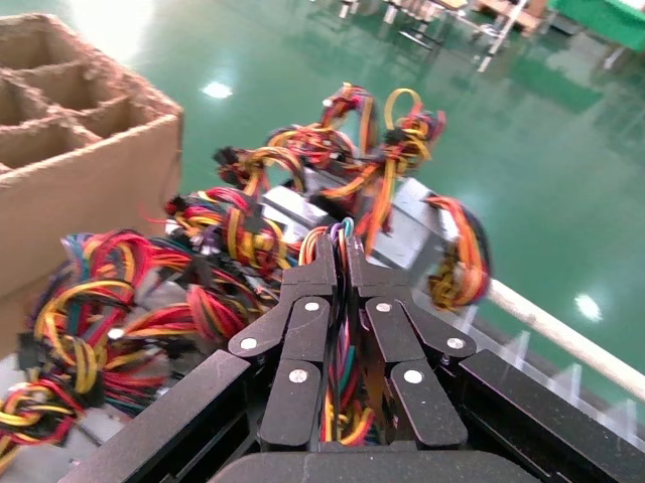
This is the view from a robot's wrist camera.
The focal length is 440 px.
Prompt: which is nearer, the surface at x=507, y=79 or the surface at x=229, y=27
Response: The surface at x=229, y=27

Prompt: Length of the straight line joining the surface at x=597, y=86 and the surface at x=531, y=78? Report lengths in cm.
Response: ~85 centimetres

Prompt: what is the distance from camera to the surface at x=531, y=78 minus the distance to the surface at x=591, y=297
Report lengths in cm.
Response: ~185 centimetres

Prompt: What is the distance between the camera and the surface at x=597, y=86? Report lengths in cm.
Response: ~438 centimetres

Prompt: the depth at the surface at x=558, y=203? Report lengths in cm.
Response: ~273 centimetres

